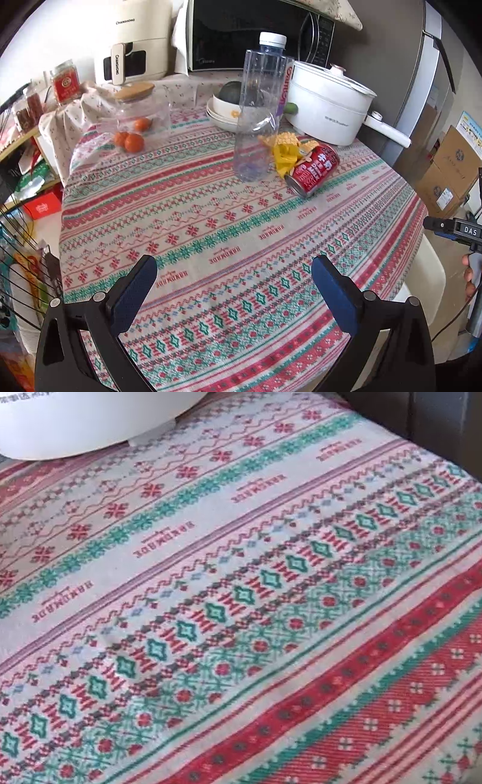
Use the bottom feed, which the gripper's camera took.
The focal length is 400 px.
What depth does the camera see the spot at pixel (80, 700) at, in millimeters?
211 mm or so.
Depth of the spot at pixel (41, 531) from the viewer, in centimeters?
I'd say 30 cm.
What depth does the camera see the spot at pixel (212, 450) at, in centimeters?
34 cm.
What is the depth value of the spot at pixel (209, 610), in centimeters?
24 cm.
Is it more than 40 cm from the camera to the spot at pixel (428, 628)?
Nope.
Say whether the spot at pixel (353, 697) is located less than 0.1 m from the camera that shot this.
Nope.
